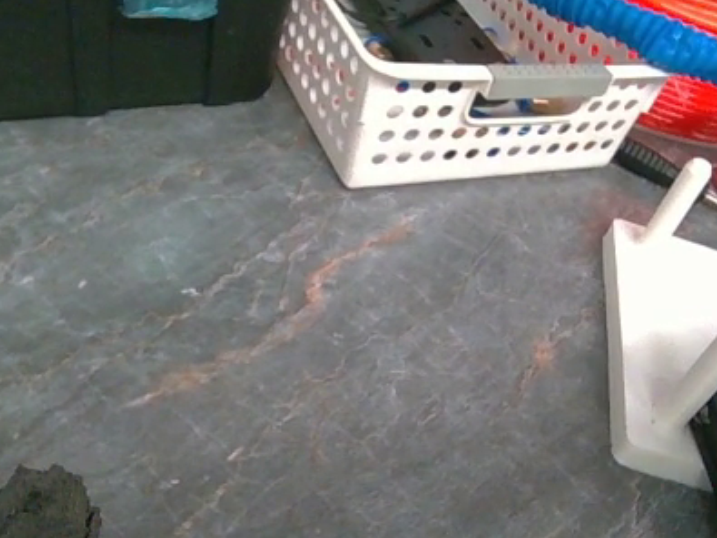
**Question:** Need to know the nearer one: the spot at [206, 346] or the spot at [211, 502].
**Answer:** spot at [211, 502]

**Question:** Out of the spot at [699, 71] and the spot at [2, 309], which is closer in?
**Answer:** spot at [2, 309]

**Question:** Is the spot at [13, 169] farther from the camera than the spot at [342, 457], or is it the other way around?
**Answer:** spot at [13, 169]

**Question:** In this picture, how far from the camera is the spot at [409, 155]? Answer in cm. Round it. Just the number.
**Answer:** 40

